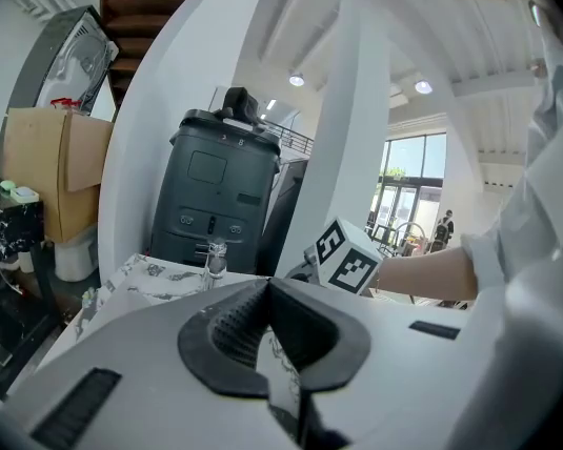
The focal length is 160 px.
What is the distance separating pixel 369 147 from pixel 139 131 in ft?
3.085

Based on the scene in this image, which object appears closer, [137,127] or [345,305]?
[345,305]

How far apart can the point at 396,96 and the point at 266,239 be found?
635.7 centimetres

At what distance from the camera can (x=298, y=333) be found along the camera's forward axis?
8.2 centimetres

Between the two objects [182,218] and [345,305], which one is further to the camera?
[182,218]

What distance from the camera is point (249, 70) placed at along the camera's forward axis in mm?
3737

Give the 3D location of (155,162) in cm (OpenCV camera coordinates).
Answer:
(-71.0, -33.9, 68.5)

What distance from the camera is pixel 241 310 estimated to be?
8.0 centimetres

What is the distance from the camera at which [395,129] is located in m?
4.740

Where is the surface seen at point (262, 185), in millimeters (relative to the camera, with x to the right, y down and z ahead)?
(-91, -192, 749)

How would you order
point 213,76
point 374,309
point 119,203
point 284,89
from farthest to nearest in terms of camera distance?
point 284,89 → point 213,76 → point 119,203 → point 374,309

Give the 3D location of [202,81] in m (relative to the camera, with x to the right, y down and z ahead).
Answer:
(-0.637, -1.181, 0.892)

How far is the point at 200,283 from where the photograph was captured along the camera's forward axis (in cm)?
38.9

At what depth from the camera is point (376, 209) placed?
18.691 feet

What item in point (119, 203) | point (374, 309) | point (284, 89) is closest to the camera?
point (374, 309)

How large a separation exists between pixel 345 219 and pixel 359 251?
398 mm

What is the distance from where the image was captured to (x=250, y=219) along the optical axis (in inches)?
30.00

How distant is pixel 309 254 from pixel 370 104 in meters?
0.631

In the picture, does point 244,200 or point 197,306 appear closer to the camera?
point 197,306

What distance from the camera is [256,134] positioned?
60.5cm

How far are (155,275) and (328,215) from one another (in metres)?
0.551

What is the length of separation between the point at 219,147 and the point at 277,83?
5.812 metres

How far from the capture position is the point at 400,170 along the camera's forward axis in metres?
4.962
